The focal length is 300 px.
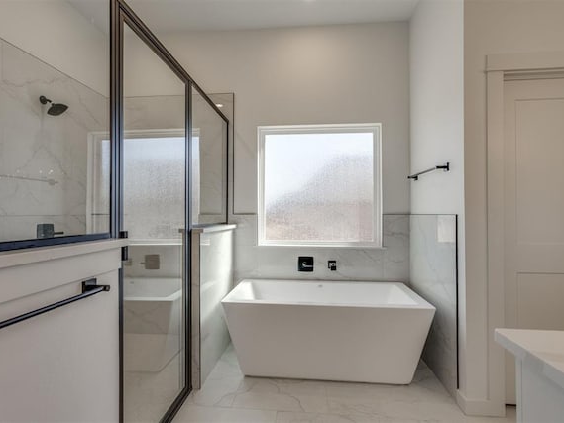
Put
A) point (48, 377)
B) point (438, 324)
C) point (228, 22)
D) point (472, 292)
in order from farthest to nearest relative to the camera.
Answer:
1. point (228, 22)
2. point (438, 324)
3. point (472, 292)
4. point (48, 377)

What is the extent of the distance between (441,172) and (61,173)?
7.04 ft

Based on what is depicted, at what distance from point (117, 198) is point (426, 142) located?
218 centimetres

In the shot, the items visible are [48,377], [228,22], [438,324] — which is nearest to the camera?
[48,377]

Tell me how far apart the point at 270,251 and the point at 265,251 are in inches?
1.8

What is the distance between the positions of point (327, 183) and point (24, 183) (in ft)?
7.49

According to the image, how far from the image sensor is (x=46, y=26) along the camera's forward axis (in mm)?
1153

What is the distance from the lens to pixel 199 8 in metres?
2.49

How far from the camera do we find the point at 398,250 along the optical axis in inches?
106

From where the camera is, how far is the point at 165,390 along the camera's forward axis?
1.62 metres

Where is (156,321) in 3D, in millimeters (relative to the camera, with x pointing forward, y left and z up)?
(1535, 655, -571)

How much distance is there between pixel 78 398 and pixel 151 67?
1474mm

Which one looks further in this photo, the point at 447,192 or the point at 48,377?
the point at 447,192

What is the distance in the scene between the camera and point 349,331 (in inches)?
76.2

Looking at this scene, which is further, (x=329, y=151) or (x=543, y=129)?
(x=329, y=151)

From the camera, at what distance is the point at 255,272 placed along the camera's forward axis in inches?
109

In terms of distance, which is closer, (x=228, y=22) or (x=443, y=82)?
(x=443, y=82)

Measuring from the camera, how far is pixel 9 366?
750mm

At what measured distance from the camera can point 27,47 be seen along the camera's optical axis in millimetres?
997

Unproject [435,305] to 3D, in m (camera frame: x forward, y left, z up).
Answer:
(2.18, -1.11, -0.68)

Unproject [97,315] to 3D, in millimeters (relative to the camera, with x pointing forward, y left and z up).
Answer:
(1075, 674, -380)

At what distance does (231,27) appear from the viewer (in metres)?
2.75

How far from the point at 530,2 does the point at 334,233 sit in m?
2.00
